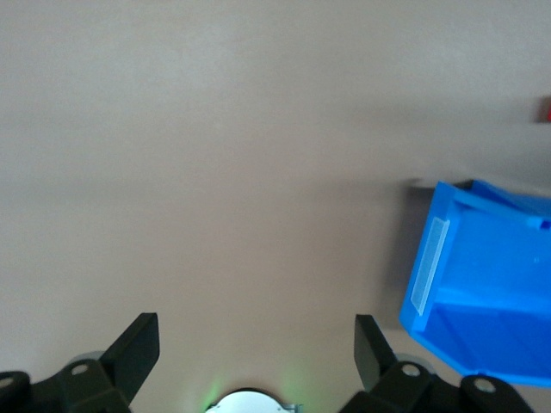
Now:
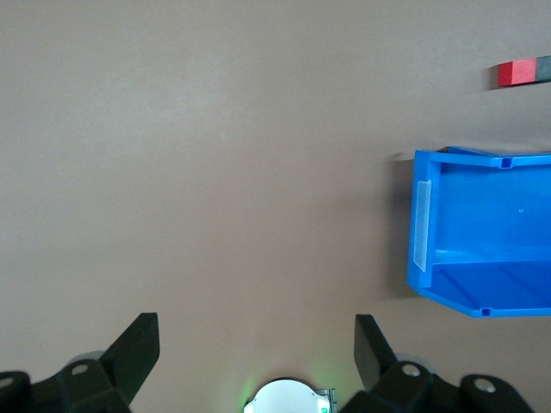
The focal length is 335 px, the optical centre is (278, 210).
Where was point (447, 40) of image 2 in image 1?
[501, 56]
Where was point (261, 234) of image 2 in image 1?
[247, 243]
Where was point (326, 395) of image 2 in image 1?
[293, 410]
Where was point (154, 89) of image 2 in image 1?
[143, 60]
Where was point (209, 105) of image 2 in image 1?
[207, 89]
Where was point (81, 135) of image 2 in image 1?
[50, 100]
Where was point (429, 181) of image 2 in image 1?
[447, 222]
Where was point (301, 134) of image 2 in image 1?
[310, 140]
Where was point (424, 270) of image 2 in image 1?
[420, 314]
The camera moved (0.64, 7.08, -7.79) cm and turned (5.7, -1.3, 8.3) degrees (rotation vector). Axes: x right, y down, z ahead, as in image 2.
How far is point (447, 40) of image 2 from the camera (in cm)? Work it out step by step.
In image 1: (501, 56)
Lens distortion: small
Without the rotation = (501, 56) rotated by (-5.7, 1.3, -8.3) degrees = (480, 63)
Shift in x = 480 - 447 = 33 px
Pixels from centre = 480 - 278 = 202 px
Depth = (focal length * move right - pixels from centre * move ahead) / shift = (335 * 0.64 - 202 * (-7.79)) / 33 = (214.4 - (-1573.58)) / 33 = 1787.98 / 33 = 54.2 cm
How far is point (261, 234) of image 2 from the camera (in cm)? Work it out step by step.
In image 1: (247, 243)
Lens distortion: small
Without the rotation = (247, 243) rotated by (-5.7, 1.3, -8.3) degrees = (262, 281)
Shift in y = 281 - 234 = 47 px
Pixels from centre = 281 - 210 = 71 px
Depth = (focal length * move down - pixels from centre * move ahead) / shift = (335 * 7.08 - 71 * (-7.79)) / 47 = (2371.8 - (-553.09)) / 47 = 2924.89 / 47 = 62.2 cm
